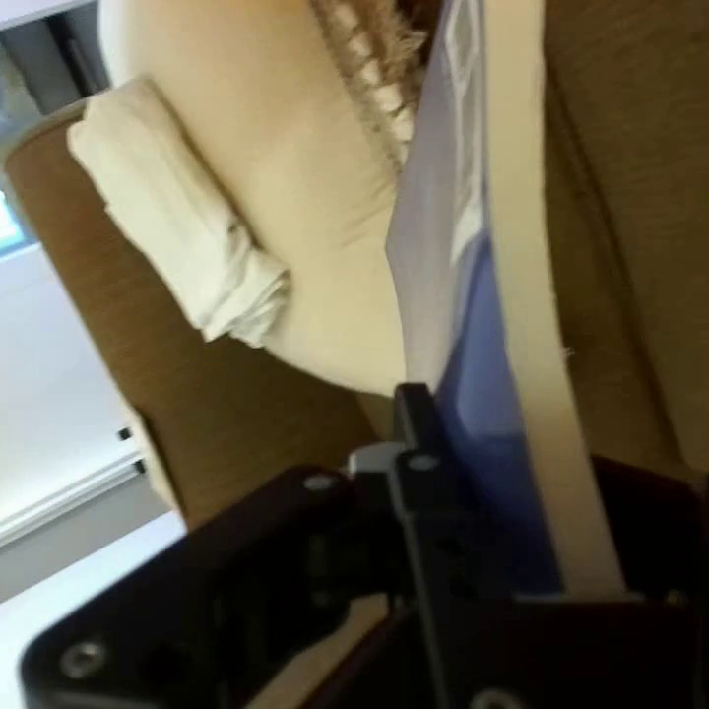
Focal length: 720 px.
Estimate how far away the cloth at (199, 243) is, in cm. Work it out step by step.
Real size ≈ 21.5 cm
Opposite edges: (93, 97), (266, 336)
Size in the image = √((266 − 93)² + (336 − 97)²) = 295 px
Depth = focal length × real size ÷ size in the image = 720 × 21.5 ÷ 295 = 52.5 cm
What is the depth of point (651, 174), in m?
0.391
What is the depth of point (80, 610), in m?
0.089
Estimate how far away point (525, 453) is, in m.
0.122
